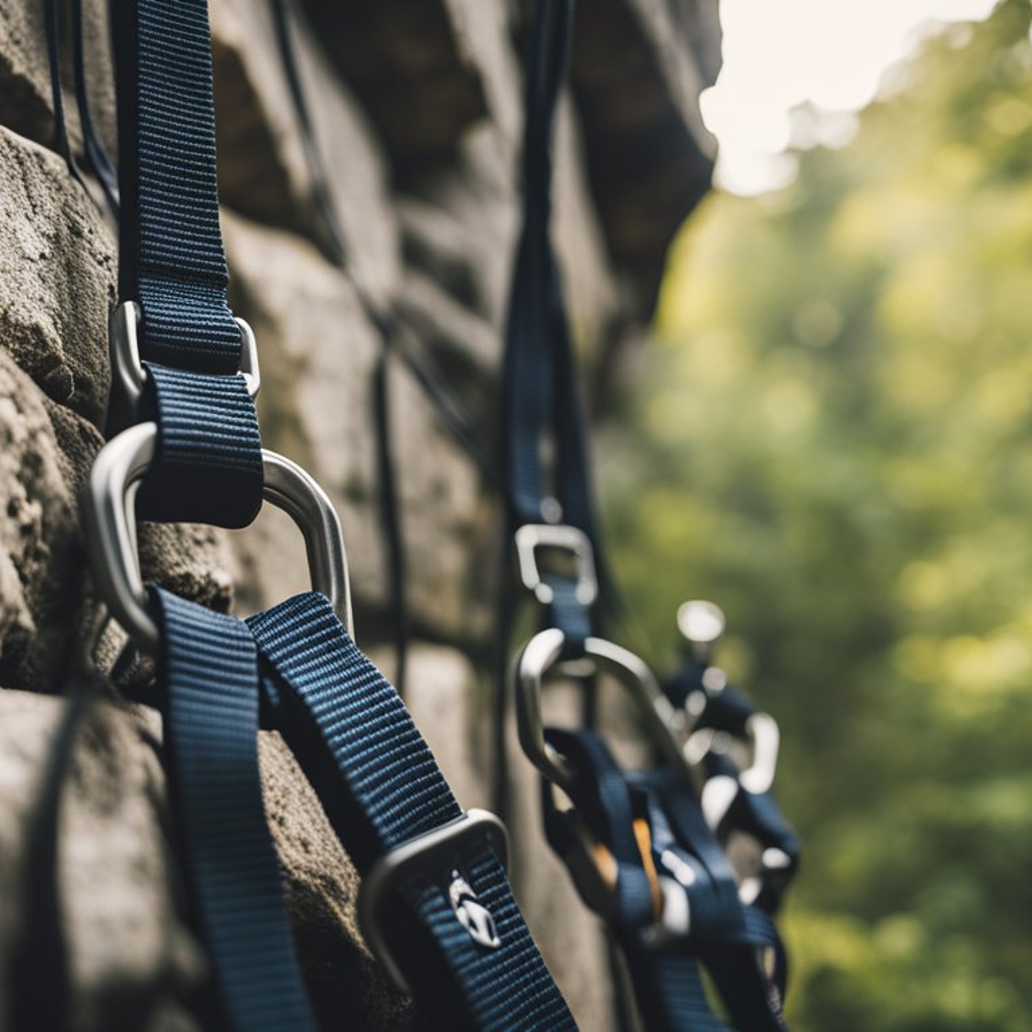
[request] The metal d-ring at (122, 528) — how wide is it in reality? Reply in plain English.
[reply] Measured across, the metal d-ring at (122, 528) comes to 68 millimetres.
